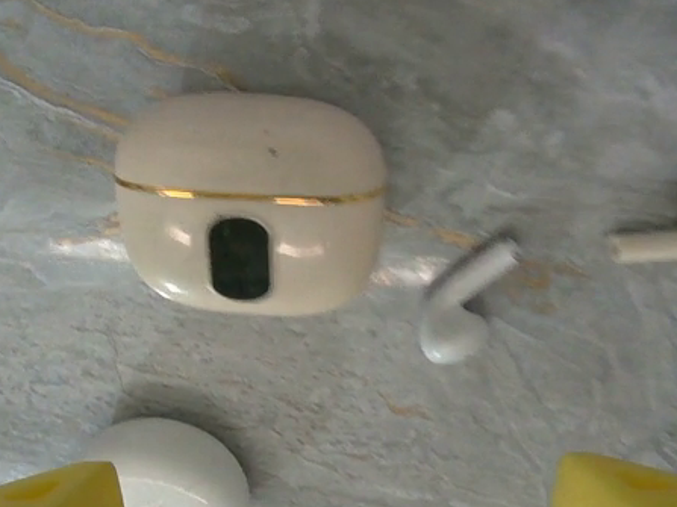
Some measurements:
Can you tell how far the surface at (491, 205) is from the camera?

about 12.9 centimeters

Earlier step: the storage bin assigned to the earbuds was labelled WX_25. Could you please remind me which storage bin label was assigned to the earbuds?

WX_25

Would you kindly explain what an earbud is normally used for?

It is worn in the ear to listen to audio.

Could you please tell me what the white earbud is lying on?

The grey marbled surface

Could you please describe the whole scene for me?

A cream case with a gold band and a dark oval panel rests on a grey marbled surface with gold-coloured veins. A white earbud lies beside it, with a rounded white object and a pale stick-like item partly in view. Yellow gripper fingers show at the lower corners.

